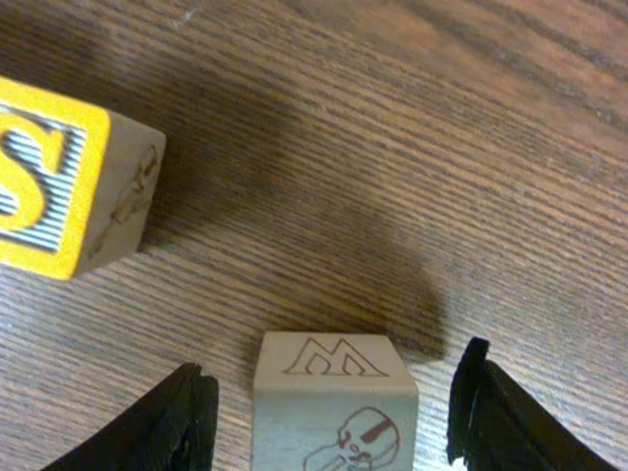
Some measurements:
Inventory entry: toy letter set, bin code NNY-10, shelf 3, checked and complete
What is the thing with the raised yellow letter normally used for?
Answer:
playing and learning letters
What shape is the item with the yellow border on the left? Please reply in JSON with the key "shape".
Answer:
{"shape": "cube"}
For this image, determine the depth of the wooden cube at x=335, y=390. No need to be exact. Say it as you would aloud.
Answer:
eight centimetres
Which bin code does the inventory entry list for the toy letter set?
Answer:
NNY-10
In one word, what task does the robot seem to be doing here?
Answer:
Grasping
